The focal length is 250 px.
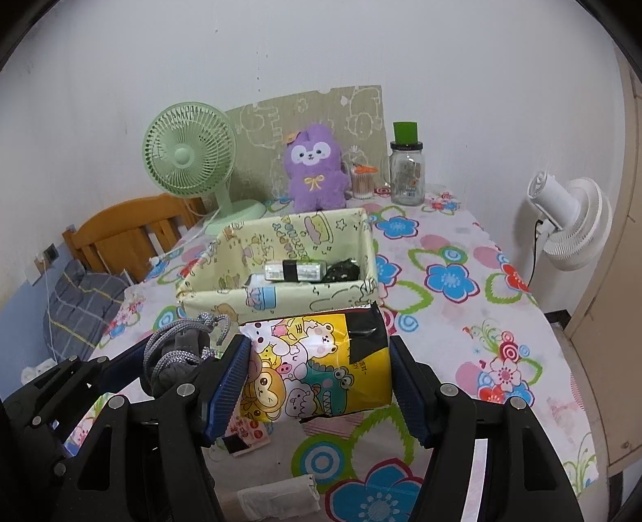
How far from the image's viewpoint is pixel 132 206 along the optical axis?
2.270 feet

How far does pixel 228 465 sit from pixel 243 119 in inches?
27.84

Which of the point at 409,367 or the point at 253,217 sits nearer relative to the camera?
the point at 409,367

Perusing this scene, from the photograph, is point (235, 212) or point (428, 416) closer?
point (428, 416)

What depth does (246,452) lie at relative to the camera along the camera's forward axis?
0.563 feet

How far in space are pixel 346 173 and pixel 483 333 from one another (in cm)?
46.4

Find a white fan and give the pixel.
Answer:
(569,224)

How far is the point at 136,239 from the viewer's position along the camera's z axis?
77.7 cm

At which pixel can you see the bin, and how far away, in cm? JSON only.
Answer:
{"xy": [279, 298], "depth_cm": 20.2}

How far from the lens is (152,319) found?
0.344 metres

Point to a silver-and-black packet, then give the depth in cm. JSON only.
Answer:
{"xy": [295, 271], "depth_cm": 30.4}

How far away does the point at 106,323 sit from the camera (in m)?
0.653

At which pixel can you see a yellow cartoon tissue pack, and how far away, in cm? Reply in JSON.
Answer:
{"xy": [315, 372], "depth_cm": 10.1}

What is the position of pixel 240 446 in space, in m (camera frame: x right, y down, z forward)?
(-0.073, 0.167, 0.174)

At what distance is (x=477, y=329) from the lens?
0.244 meters

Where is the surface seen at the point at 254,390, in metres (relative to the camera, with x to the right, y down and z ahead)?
(-0.031, 0.059, 0.102)

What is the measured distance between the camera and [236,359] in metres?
0.092

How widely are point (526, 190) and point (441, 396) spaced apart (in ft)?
2.749

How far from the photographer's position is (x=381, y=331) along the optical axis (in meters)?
0.106

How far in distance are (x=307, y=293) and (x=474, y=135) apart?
65.1cm

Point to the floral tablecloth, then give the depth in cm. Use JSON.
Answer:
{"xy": [463, 322], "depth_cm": 25.6}

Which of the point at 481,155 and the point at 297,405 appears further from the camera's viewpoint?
the point at 481,155
